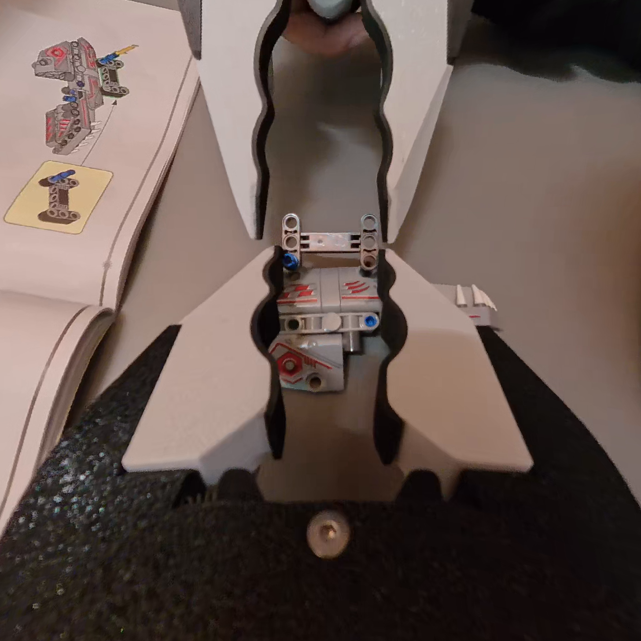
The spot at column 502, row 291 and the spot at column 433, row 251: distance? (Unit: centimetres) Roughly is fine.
Estimated: 4 centimetres.

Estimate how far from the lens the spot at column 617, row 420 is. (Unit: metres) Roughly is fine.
Depth: 0.17 metres.

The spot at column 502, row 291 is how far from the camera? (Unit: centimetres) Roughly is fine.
That's 18 centimetres.

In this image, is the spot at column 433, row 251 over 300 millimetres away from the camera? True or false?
false

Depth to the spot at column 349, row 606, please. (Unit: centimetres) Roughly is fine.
Depth: 5 centimetres.

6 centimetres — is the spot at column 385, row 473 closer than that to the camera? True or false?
false

